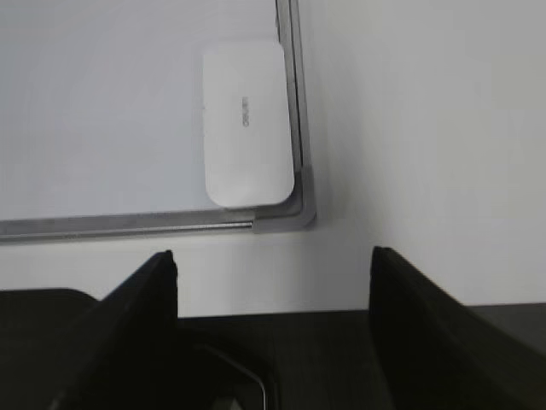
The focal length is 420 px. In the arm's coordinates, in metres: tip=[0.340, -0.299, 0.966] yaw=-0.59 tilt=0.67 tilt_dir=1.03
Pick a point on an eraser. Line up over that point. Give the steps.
Eraser: at (247, 135)
Where the gripper would land: (275, 286)
Error right in the image ~ -0.019 m
Error up in the image ~ 0.111 m
Image right, in the arm's axes = (cos(yaw), sin(yaw)) = (cos(-0.59), sin(-0.59)) = (0.831, -0.556)
Image up, in the arm's axes = (-sin(yaw), cos(yaw)) = (0.556, 0.831)
Move = error right * image right + error up * image up = -0.019 * (0.831, -0.556) + 0.111 * (0.556, 0.831) = (0.046, 0.103) m
Goal = tip + move = (0.340, -0.299) + (0.046, 0.103) = (0.386, -0.196) m
Length of the move = sqrt(0.046**2 + 0.103**2) = 0.113 m
Lined up before the move (within 0.02 m)? 0.113 >= 0.02, so no
